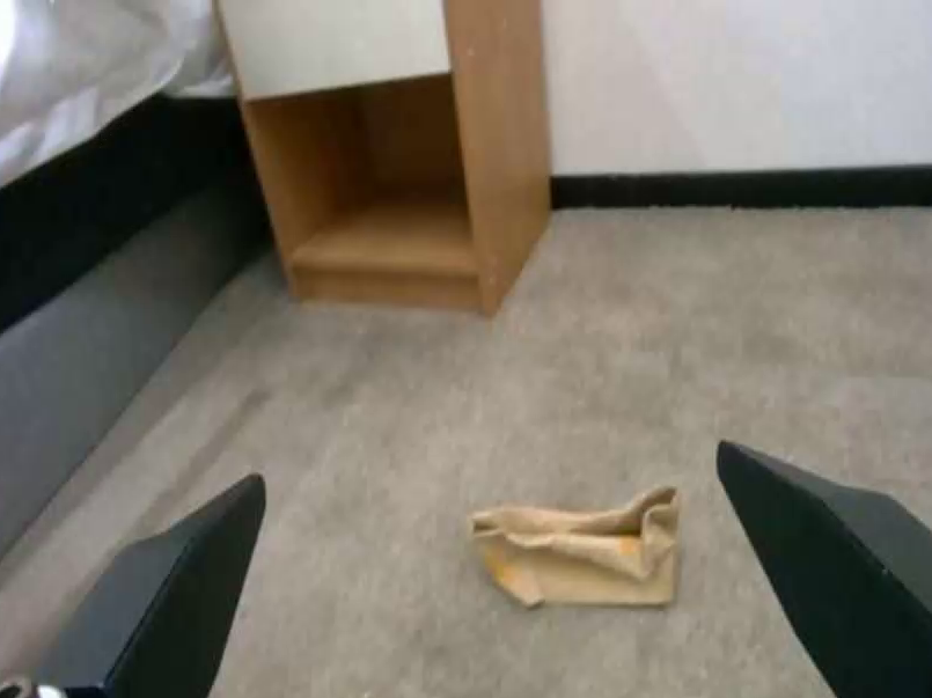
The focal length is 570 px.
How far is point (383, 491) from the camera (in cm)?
68.2
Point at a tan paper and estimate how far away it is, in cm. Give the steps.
Pixel: (558, 557)
Edge pixels: (483, 558), (676, 545)
Size in pixels = sqrt((676 - 483)**2 + (558 - 545)**2) = 193 px
Physical size ~ 17.2 cm
Distance from the camera = focal length * physical size / size in pixels = 570 * 17.2 / 193 = 50.8 cm
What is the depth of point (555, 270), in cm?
95.2
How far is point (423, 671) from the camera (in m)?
0.514
